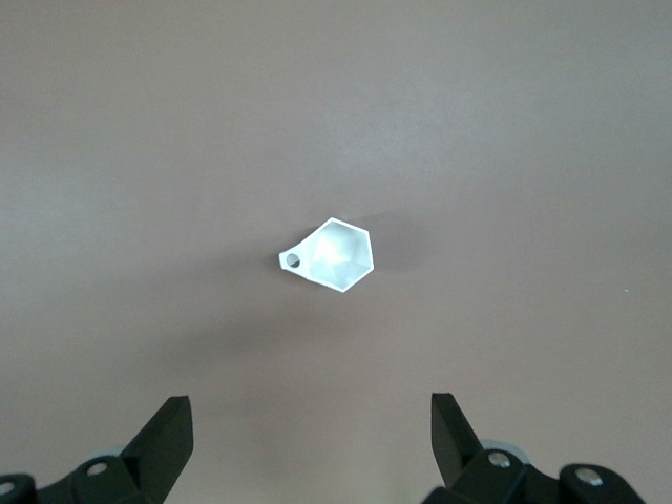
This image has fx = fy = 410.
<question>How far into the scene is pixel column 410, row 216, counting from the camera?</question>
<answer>55.5 centimetres.</answer>
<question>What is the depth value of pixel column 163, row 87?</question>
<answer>Estimated at 52.8 centimetres.</answer>
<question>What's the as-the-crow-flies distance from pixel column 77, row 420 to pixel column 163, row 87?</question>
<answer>Looks like 50.2 centimetres.</answer>
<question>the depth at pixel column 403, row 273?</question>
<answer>Looks like 56.8 centimetres.</answer>
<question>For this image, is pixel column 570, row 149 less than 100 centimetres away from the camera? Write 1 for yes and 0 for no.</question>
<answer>1</answer>
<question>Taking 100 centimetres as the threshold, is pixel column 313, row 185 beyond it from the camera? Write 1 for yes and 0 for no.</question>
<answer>0</answer>
